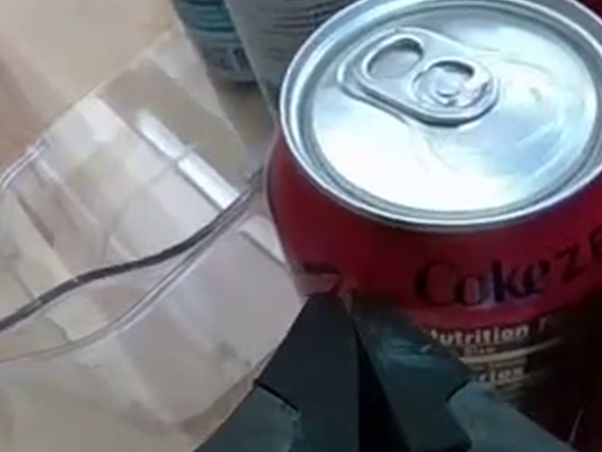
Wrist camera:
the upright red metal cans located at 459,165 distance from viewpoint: 111 millimetres.
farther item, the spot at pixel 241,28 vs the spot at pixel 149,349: The spot at pixel 149,349.
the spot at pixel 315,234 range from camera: 119 millimetres.
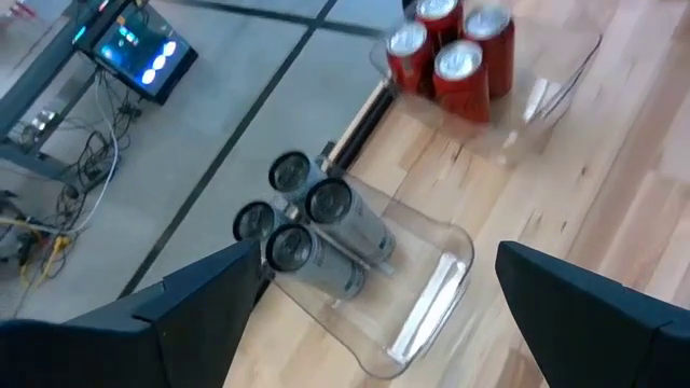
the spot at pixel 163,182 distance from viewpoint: 2053 millimetres.
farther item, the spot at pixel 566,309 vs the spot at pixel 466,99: The spot at pixel 466,99.
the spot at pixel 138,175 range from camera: 2174 millimetres.
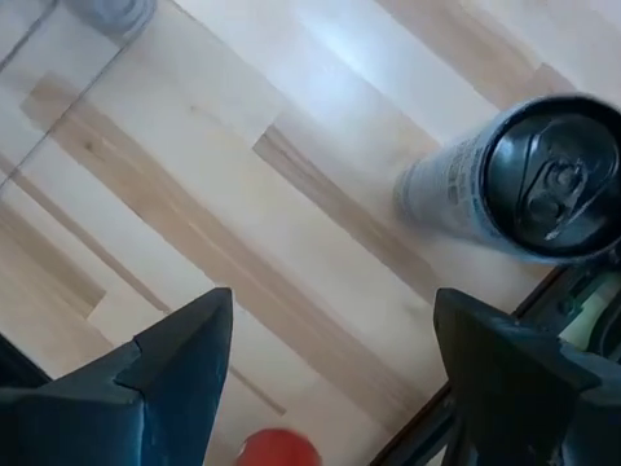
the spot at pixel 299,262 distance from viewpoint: 300 millimetres.
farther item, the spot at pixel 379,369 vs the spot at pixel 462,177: The spot at pixel 379,369.
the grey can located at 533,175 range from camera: 141 millimetres.
